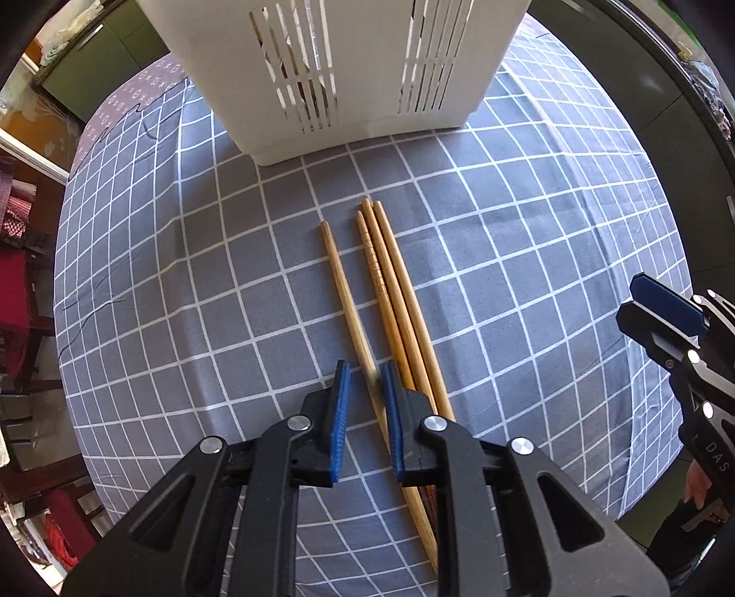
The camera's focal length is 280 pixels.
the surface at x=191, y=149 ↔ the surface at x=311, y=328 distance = 14.9 cm
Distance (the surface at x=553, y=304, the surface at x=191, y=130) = 26.0 cm
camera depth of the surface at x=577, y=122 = 14.6 cm
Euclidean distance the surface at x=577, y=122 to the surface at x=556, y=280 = 14.9 cm
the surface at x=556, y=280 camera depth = 13.3 cm
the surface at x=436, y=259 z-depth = 13.4 cm
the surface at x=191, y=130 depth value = 14.6 cm
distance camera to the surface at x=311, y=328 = 13.2 cm
